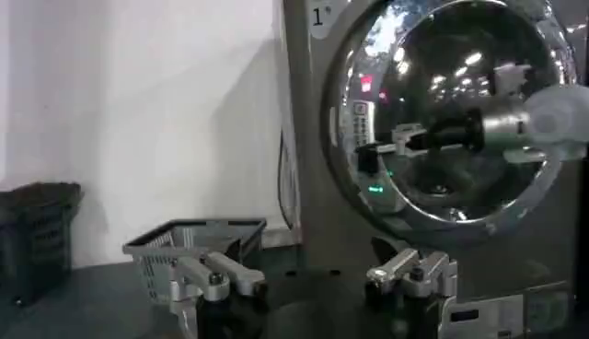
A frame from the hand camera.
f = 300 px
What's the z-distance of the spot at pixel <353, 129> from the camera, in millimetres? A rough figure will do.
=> approximately 617 millimetres
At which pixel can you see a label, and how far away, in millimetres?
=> <360, 122>, 613 millimetres
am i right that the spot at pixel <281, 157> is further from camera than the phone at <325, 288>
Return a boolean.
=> not in the image
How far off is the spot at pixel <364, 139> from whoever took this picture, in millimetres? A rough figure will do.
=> approximately 614 millimetres
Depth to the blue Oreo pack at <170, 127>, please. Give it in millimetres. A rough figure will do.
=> not in view
